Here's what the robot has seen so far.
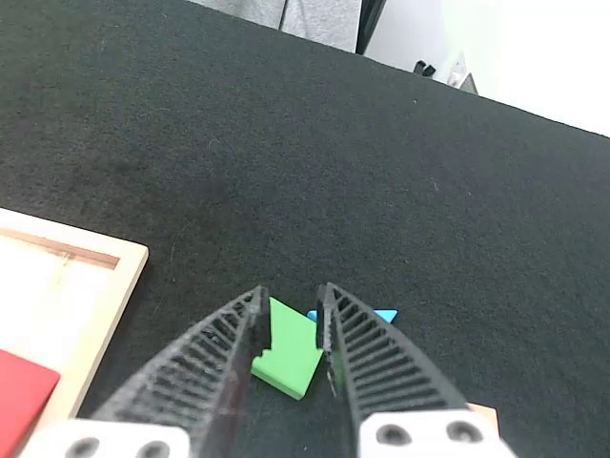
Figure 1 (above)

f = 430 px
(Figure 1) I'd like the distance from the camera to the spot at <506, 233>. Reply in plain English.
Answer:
From the lens, the spot at <506, 233> is about 11.9 in away.
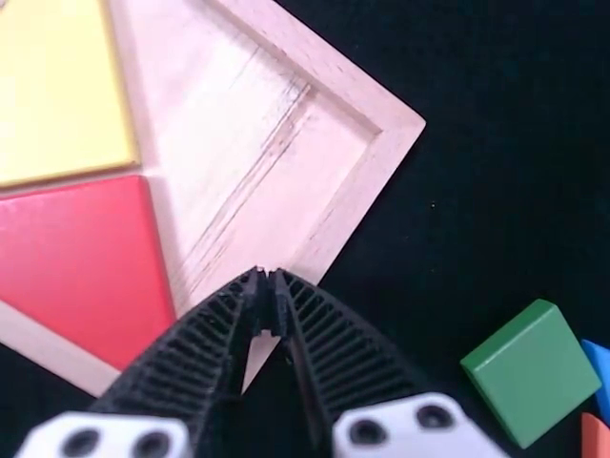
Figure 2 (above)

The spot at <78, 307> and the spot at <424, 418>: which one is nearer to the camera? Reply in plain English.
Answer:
Comparing the spot at <78, 307> and the spot at <424, 418>, the smaller distance from the camera belongs to the spot at <424, 418>.
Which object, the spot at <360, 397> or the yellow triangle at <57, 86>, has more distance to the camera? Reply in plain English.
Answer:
Given the spot at <360, 397> and the yellow triangle at <57, 86>, the farther one from the lens is the yellow triangle at <57, 86>.
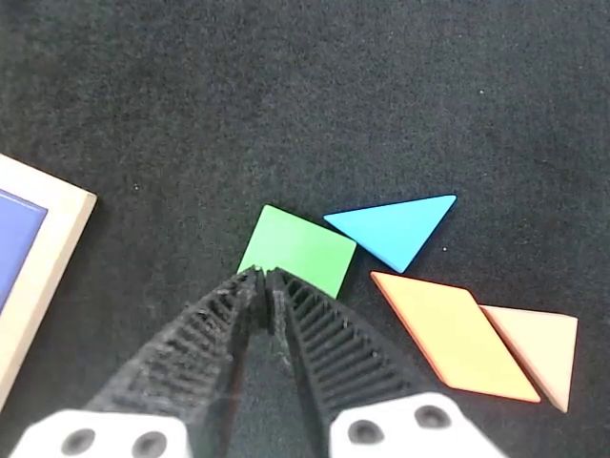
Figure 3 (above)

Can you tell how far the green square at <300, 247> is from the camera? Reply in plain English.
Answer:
The depth at the green square at <300, 247> is 6.0 in.
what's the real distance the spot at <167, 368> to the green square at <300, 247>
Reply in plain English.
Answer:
Going straight from the spot at <167, 368> to the green square at <300, 247> covers 2.8 in.
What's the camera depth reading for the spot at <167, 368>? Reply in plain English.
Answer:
The distance between the lens and the spot at <167, 368> is 3.5 in.
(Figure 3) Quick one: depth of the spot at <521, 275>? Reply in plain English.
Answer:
The depth of the spot at <521, 275> is 6.8 in.
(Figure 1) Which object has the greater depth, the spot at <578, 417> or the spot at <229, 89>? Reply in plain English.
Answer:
Of the spot at <578, 417> and the spot at <229, 89>, the camera is farther from the spot at <229, 89>.
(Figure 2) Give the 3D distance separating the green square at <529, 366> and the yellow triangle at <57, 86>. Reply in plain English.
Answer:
Between the green square at <529, 366> and the yellow triangle at <57, 86>, the distance is 6.4 in.
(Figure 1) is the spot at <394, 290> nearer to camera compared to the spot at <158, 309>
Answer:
no
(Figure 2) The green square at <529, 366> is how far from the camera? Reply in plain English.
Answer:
The green square at <529, 366> has a depth from the camera of 5.4 in.
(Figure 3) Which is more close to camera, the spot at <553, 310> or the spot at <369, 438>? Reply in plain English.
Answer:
From the camera's viewpoint, the closer of the spot at <553, 310> and the spot at <369, 438> is the spot at <369, 438>.
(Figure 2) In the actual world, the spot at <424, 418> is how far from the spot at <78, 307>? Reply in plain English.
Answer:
The estimated distance from the spot at <78, 307> to the spot at <424, 418> is 3.8 in.
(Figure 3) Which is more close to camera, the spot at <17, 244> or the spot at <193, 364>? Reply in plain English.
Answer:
Of the two, the spot at <17, 244> and the spot at <193, 364>, the one nearest the camera is the spot at <193, 364>.
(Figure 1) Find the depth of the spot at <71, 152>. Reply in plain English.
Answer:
Seen from the camera, the spot at <71, 152> lies at a depth of 10.0 in.
